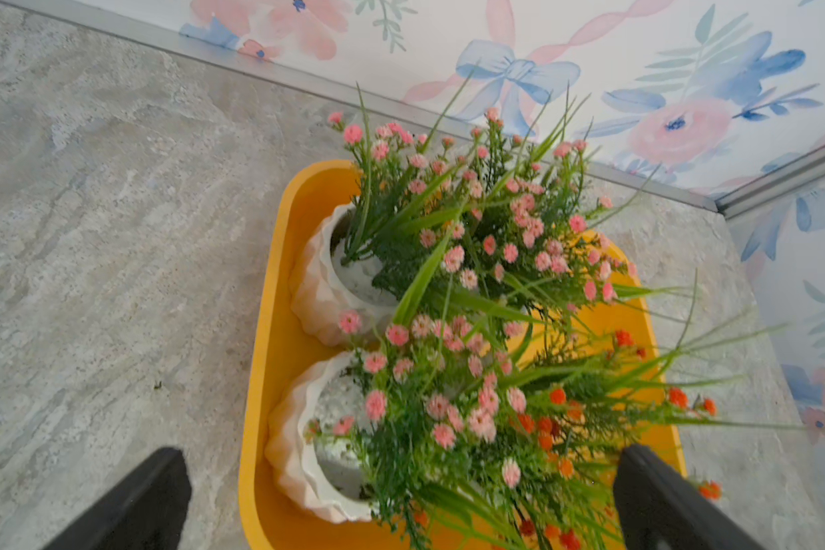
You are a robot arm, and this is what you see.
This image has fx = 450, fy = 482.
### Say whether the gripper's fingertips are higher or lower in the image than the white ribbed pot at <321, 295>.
Lower.

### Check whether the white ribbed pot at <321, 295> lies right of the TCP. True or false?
false

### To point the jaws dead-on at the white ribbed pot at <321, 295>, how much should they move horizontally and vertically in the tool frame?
5.4cm left / 9.2cm down.

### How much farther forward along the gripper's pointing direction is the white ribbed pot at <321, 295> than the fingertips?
Approx. 17.7cm.

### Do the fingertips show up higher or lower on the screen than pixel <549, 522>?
Higher.

